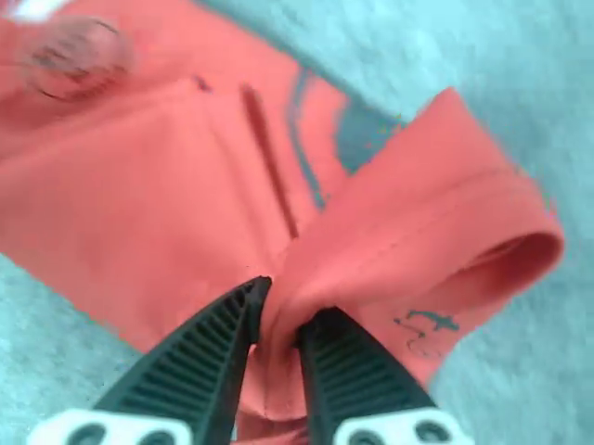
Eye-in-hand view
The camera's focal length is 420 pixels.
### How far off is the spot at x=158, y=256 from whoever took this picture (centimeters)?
14.7 centimeters.

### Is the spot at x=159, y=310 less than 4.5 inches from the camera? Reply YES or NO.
NO

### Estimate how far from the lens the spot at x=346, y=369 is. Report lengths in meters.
0.093 meters from the camera.

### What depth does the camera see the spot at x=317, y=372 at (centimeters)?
About 9.3 centimeters from the camera.

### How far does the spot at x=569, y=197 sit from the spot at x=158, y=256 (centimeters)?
They're about 15.6 centimeters apart.

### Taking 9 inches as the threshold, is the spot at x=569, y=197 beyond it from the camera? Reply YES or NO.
NO

